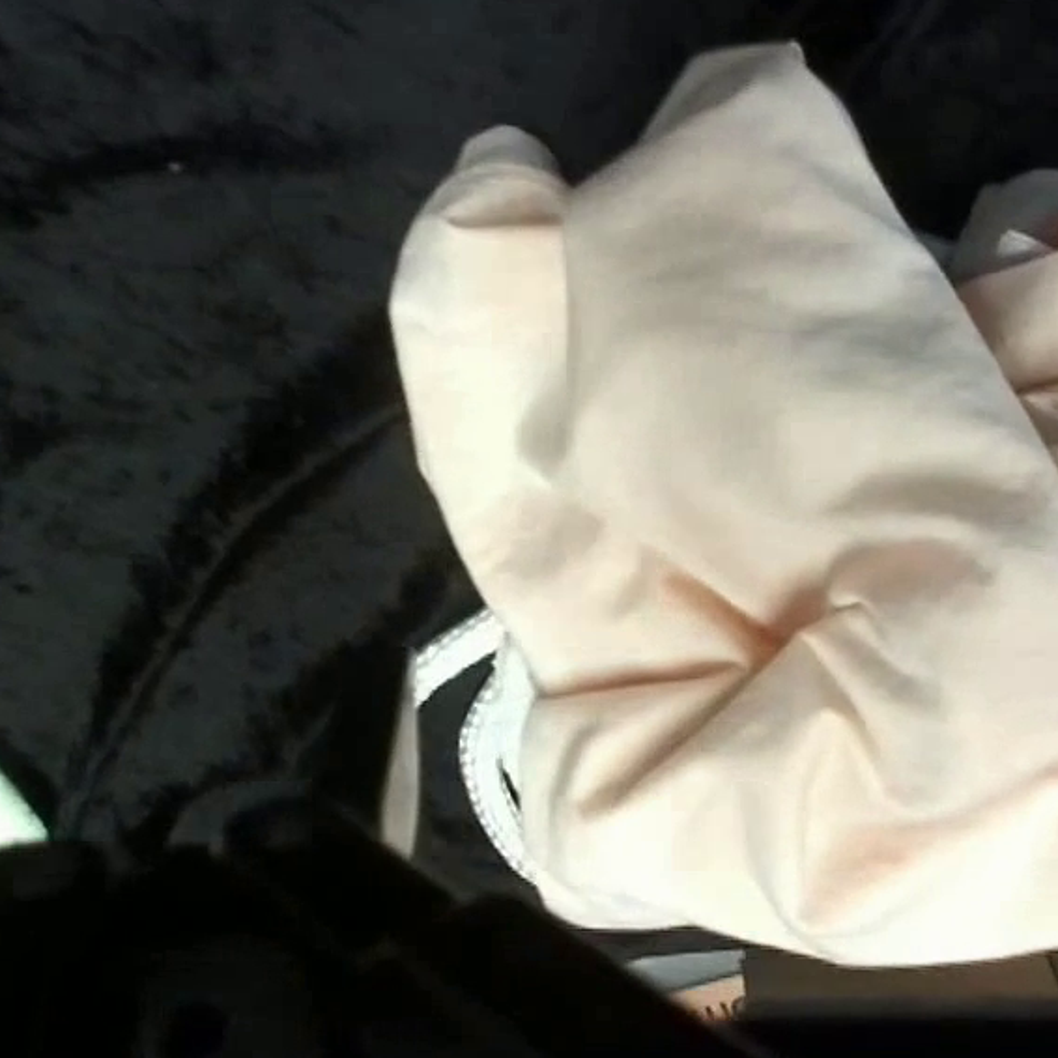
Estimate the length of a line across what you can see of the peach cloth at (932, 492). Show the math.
Actual span ≈ 17.9 cm
Edge pixels: (888, 196), (1002, 954)
Span in pixels = √((1002 - 888)² + (954 - 196)²) = 767 px
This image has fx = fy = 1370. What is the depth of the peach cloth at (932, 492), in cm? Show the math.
Depth = focal length × actual span / span in pixels = 1370 × 17.9 / 767 = 32.0 cm
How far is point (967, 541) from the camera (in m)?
0.289
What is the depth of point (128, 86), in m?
0.364
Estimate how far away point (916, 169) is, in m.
0.371
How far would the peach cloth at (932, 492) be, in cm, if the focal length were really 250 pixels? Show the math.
Depth = focal length × actual span / span in pixels = 250 × 17.9 / 767 = 5.8 cm
